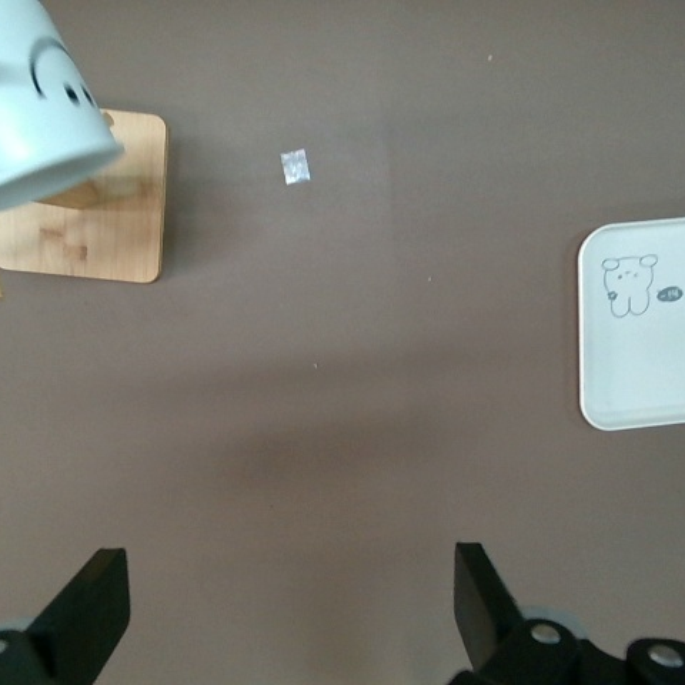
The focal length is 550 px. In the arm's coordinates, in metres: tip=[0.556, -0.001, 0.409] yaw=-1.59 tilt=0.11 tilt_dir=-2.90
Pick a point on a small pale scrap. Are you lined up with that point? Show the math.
Small pale scrap: at (293, 167)
Spot straight below the gripper: (308, 333)
Offset right in the picture ≈ -0.010 m
Offset up in the picture ≈ 0.165 m
Picture right, in the arm's axes = (cos(yaw), sin(yaw)) = (cos(-1.59), sin(-1.59)) = (-0.019, -1.000)
Picture up, in the arm's axes = (-sin(yaw), cos(yaw)) = (1.000, -0.019)
Move = offset right × picture right + offset up × picture up = -0.010 × (-0.019, -1.000) + 0.165 × (1.000, -0.019) = (0.165, 0.007) m
New position = tip + move = (0.556, -0.001) + (0.165, 0.007) = (0.721, 0.006) m
Length of the move = √(0.165² + 0.007²) = 0.165 m
Lined up (within 0.02 m)? 0.165 ≥ 0.02, so no
